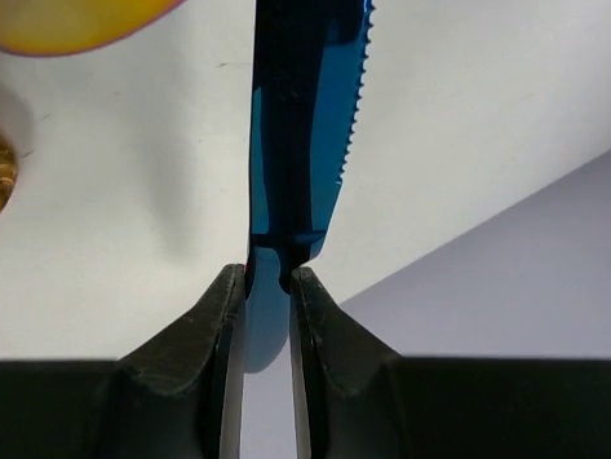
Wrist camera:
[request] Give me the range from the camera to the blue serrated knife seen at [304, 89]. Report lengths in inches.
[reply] 3.5 inches.
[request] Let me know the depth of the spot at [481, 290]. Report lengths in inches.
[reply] 21.1 inches.
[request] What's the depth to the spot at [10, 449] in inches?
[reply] 1.2 inches.
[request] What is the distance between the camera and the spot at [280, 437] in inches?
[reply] 21.3 inches.
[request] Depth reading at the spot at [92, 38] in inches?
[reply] 4.2 inches.
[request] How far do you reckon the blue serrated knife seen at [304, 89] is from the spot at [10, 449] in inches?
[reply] 2.8 inches.
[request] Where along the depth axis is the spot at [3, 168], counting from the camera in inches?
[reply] 5.7 inches.
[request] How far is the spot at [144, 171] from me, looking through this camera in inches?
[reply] 7.4 inches.
